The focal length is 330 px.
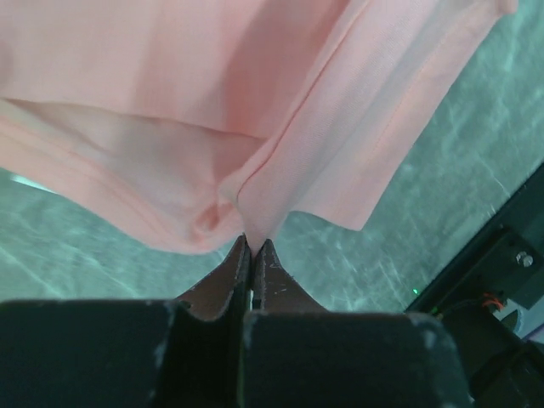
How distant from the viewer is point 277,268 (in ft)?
0.347

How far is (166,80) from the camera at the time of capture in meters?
0.187

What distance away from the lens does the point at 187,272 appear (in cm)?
24.3

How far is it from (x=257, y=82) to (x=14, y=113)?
0.135 m

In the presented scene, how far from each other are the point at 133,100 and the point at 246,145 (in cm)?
7.0

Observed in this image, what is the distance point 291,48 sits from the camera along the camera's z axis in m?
0.194

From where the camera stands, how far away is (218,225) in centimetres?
21.5

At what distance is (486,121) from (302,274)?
0.181m

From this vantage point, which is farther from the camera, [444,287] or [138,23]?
[444,287]

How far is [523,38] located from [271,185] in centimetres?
21.3

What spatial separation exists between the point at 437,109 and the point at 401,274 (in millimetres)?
141

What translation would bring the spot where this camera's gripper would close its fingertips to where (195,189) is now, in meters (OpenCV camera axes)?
(-0.043, -0.028, 0.065)

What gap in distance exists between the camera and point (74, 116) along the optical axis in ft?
0.603

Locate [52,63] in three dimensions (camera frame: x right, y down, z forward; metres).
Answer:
(-0.114, -0.074, 0.171)

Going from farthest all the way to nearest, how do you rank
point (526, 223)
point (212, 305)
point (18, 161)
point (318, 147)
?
point (526, 223) → point (18, 161) → point (318, 147) → point (212, 305)

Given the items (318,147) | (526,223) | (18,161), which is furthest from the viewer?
(526,223)

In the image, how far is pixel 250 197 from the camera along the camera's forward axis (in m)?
0.155

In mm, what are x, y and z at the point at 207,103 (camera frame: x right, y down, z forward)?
(-37, -61, 197)

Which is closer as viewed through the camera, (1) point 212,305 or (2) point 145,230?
(1) point 212,305

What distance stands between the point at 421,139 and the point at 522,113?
8.5cm

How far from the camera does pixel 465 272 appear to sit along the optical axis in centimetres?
29.9

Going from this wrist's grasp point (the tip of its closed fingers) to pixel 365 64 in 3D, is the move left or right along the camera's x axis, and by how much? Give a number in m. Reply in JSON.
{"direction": "right", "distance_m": 0.050}

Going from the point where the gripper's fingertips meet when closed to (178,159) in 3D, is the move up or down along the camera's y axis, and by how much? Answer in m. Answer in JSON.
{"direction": "up", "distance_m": 0.047}

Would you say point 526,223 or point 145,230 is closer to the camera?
point 145,230

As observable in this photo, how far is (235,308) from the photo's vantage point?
0.075 metres

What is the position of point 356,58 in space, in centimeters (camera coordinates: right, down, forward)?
(3.9, -6.8, 15.1)

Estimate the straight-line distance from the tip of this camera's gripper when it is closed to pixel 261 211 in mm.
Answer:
16
